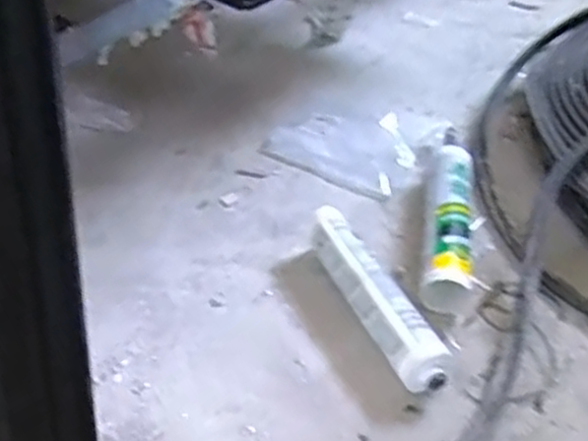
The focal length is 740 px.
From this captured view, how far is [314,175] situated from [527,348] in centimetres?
34.6

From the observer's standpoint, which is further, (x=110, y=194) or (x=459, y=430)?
(x=110, y=194)

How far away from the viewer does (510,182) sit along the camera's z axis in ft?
2.818

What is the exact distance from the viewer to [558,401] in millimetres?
647

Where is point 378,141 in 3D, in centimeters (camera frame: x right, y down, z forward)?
(10.5, -9.8, 91.8)

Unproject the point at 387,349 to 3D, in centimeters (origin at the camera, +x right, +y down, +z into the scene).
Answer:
(8.2, 11.3, 65.0)

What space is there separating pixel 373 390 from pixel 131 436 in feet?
0.709

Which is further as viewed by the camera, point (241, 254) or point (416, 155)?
point (416, 155)

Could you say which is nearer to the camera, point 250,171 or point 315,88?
point 250,171

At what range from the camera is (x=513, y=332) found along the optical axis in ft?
2.212

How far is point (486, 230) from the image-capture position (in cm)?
81.3

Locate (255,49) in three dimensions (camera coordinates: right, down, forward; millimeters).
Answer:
(-62, -273, 1177)

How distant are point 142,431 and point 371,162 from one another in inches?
16.70

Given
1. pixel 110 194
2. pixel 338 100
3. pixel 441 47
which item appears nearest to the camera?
pixel 110 194

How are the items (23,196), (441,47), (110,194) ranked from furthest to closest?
(441,47) > (110,194) > (23,196)

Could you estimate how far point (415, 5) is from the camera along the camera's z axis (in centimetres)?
128.0

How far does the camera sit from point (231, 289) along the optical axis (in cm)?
77.2

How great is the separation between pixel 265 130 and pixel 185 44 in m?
0.304

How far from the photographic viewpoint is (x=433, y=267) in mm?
723

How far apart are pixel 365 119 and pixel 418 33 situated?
0.293 meters

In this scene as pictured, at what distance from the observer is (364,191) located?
87.8 cm

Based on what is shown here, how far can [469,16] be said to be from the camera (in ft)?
3.928

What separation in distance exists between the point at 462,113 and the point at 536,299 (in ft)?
1.150
